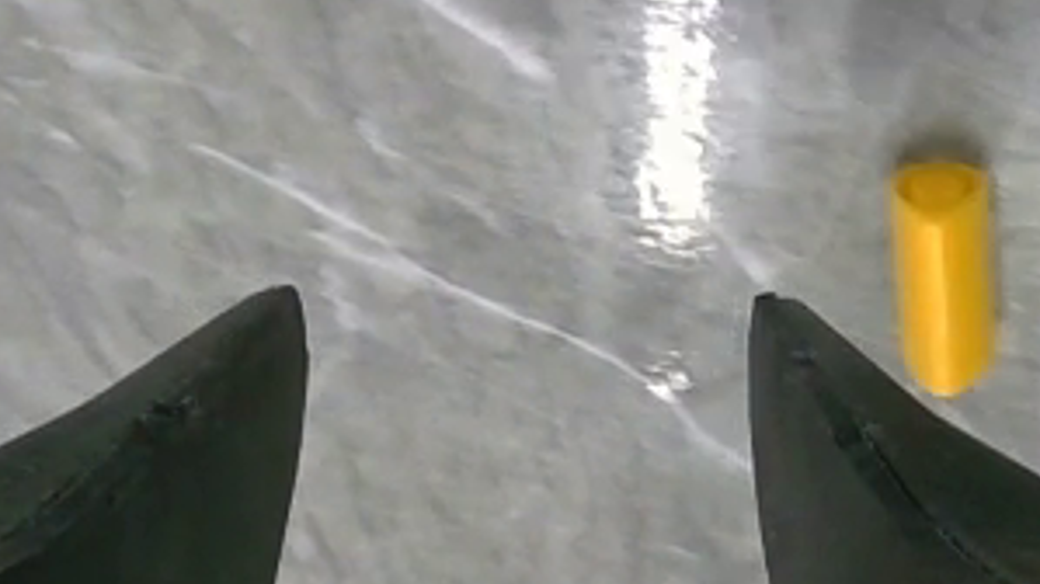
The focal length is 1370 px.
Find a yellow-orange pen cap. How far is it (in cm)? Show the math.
Location: (940, 272)
Edges: (898, 279), (992, 276)
Size in pixels = √((992 − 898)² + (279 − 276)²) = 94 px
Physical size ≈ 1.2 cm
Depth = focal length × physical size / size in pixels = 1370 × 1.2 / 94 = 17.5 cm
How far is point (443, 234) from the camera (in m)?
0.202
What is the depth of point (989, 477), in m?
0.094
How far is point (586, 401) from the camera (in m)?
0.216
